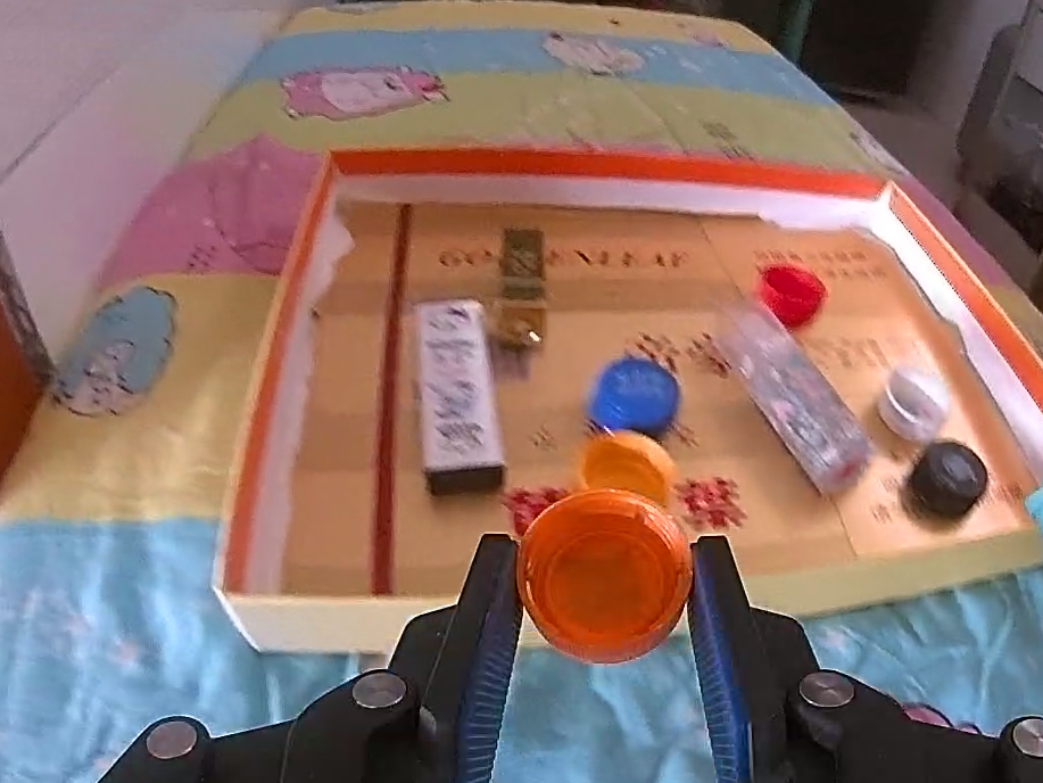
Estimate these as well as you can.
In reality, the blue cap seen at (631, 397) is 2.9 centimetres wide.
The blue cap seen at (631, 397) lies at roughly 23.4 centimetres from the camera.
